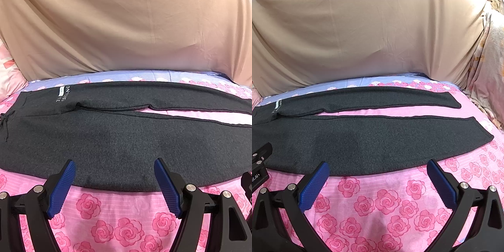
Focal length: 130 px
how far is the tan sheet at pixel [115, 31] from the dark gray pants at pixel [115, 137] in real life
Give it in meters.
0.344 m

Looking at this photo, would you say the tan sheet at pixel [115, 31] is nearer to the camera than the surface at [197, 62]? (yes/no)
yes

Estimate the real-world distance between the surface at [55, 35] and the pink rose bedspread at pixel [110, 225]. Give it in meters.
0.571 m

Please tell me the depth of the dark gray pants at pixel [115, 137] as seen from the camera. Give it in meters.
0.251 m

Tell me the distance between the surface at [197, 62] and the surface at [122, 206]. Give it in meters.
0.563 m

